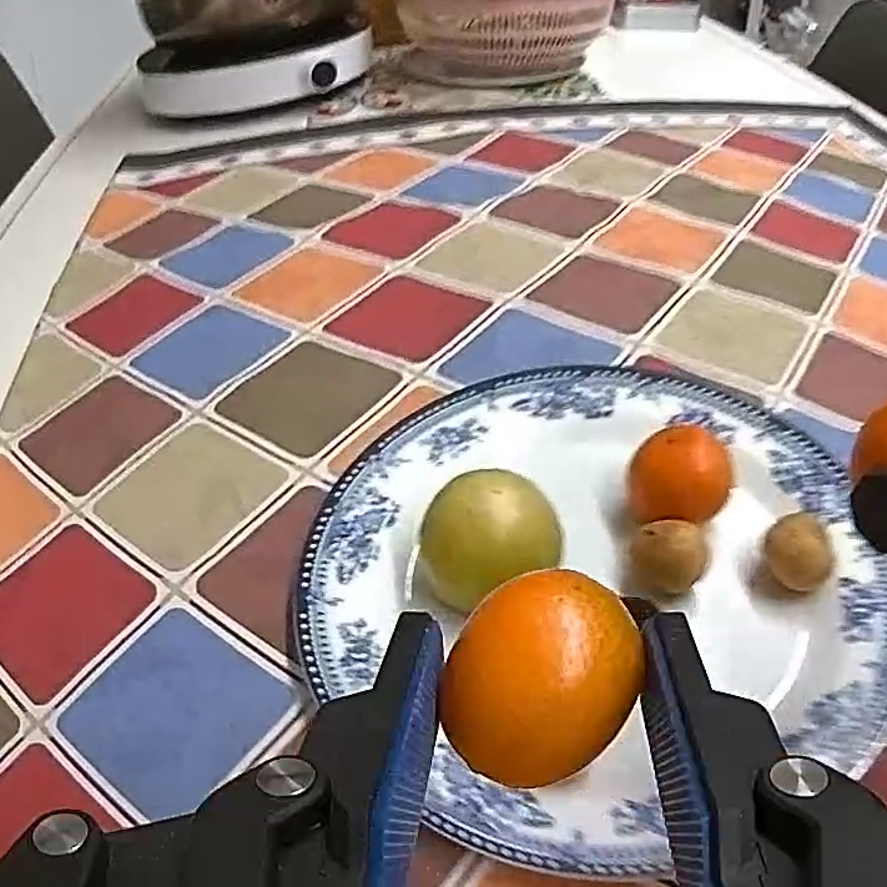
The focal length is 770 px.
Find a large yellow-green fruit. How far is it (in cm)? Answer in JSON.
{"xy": [489, 529], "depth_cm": 24.0}
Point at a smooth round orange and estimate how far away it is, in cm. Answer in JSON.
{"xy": [545, 670], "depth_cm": 10.6}
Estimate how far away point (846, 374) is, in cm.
37.2
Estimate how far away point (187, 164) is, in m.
0.57
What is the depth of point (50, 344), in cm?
38.1
